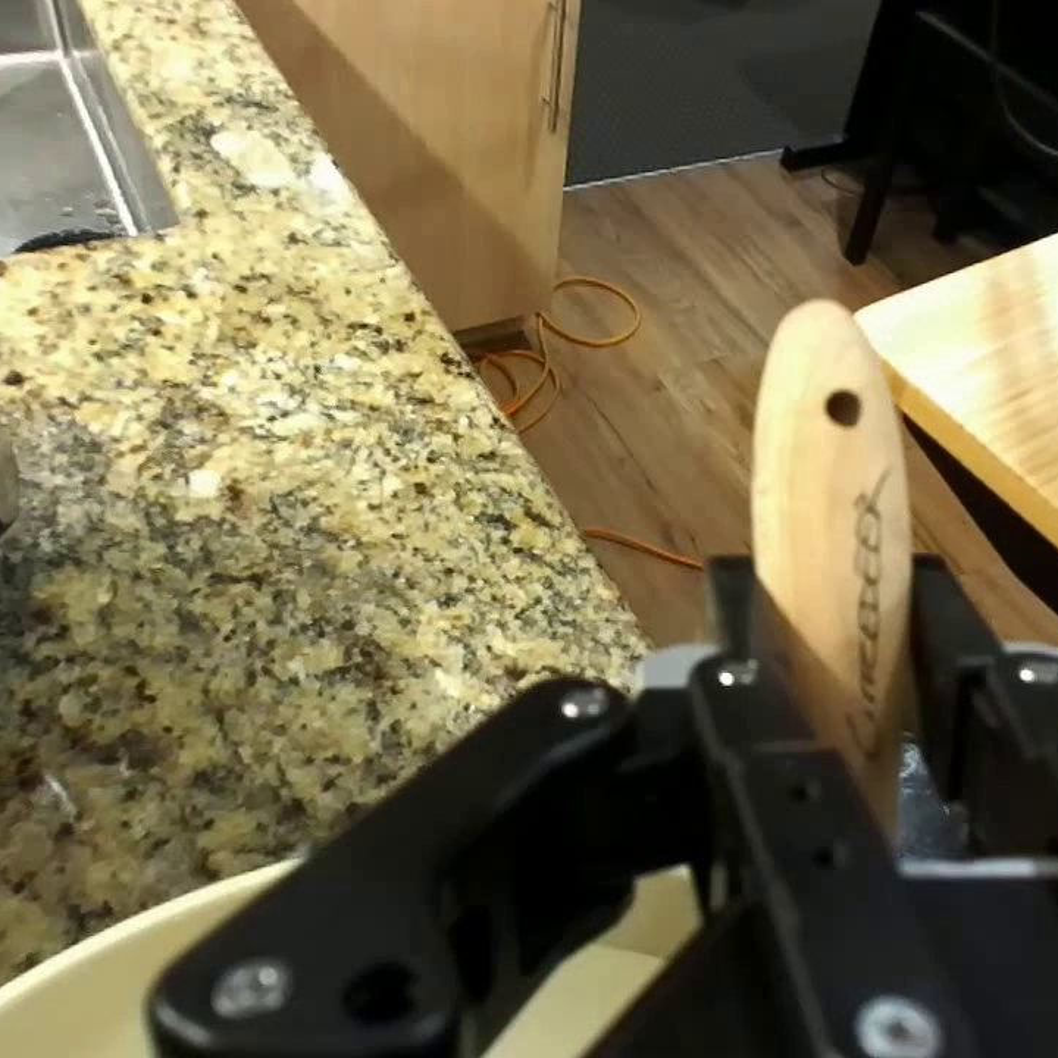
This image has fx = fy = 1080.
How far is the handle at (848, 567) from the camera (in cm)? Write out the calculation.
Physical span ≈ 2.2 cm
Edges: (755, 571), (912, 565)
Span in pixels = sqrt((912 - 755)^2 + (571 - 565)^2) = 157 px
Depth = focal length * physical span / span in pixels = 1080 * 2.2 / 157 = 15.1 cm
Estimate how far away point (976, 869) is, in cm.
9.7
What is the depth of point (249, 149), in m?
0.60
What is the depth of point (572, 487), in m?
1.64
